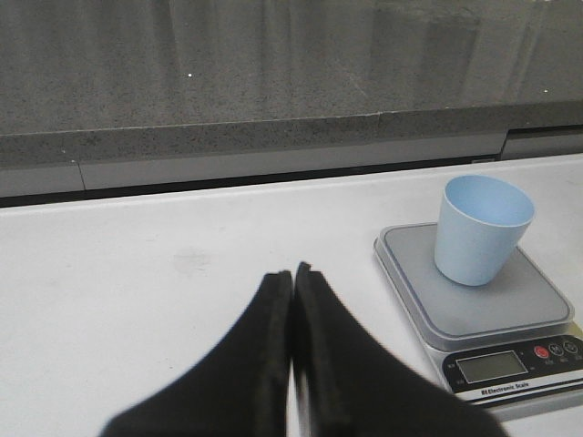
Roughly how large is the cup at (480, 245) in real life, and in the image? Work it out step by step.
Physical size ~ 10.0 cm
Endpoints: (473, 285), (493, 177)
Size in pixels = sqrt((493 - 473)**2 + (285 - 177)**2) = 110 px
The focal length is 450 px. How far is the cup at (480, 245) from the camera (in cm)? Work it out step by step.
Depth = focal length * physical size / size in pixels = 450 * 10.0 / 110 = 40.9 cm
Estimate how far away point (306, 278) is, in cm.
11.5
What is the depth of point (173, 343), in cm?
39.9
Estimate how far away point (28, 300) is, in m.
0.431
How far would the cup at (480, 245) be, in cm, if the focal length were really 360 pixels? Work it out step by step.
Depth = focal length * physical size / size in pixels = 360 * 10.0 / 110 = 32.7 cm
